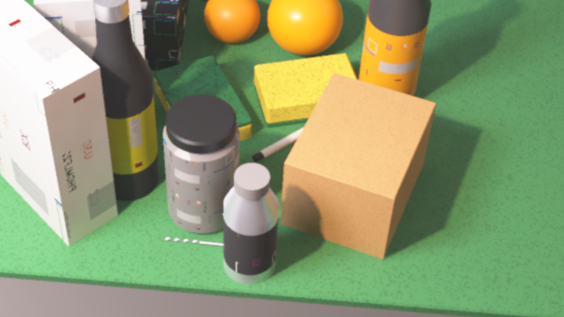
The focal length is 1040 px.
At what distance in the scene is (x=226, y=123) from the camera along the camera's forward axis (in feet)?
2.968

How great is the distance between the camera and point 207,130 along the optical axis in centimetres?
89.8

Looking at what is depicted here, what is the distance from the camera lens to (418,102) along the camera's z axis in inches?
38.83

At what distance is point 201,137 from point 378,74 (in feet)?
0.804

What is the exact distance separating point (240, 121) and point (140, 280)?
200 mm

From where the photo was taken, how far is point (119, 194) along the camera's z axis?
99.9 centimetres

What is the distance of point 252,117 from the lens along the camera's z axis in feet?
3.567

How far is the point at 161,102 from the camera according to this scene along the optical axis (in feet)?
3.582

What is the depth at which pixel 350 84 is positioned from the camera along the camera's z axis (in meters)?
0.999

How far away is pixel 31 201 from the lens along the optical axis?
0.987 meters

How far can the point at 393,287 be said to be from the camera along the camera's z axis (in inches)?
37.44

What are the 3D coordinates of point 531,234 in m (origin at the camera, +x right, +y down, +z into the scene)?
(0.238, 0.072, 0.999)

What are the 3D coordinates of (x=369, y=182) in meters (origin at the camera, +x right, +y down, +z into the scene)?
(0.077, 0.021, 0.917)

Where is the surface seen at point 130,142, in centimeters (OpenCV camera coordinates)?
(-13.8, -1.5, 94.5)

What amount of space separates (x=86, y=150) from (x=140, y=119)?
0.061m
